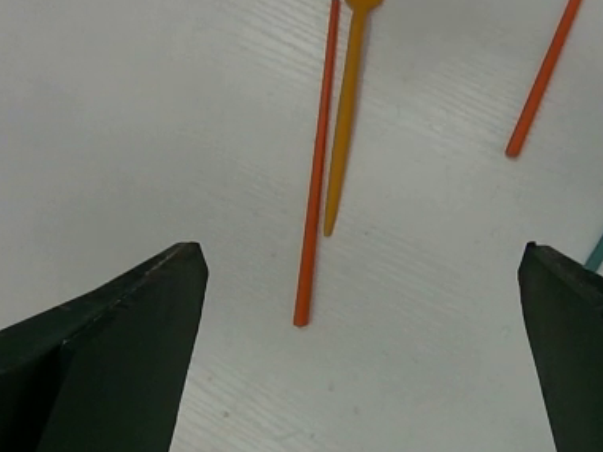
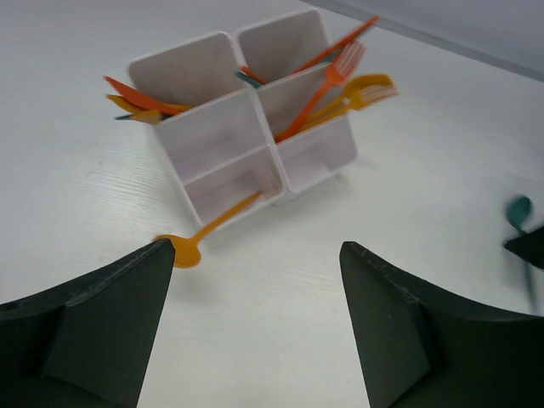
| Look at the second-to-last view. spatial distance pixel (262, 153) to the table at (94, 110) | 11.4 cm. |
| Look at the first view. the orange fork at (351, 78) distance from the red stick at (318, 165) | 5.2 cm. |
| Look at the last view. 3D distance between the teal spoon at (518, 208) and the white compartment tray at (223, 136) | 43.5 cm. |
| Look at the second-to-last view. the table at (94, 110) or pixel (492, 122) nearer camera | Pixel (492, 122). |
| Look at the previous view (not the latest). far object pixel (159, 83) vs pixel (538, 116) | Pixel (159, 83). |
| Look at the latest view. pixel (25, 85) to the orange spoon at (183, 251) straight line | 28.4 cm. |
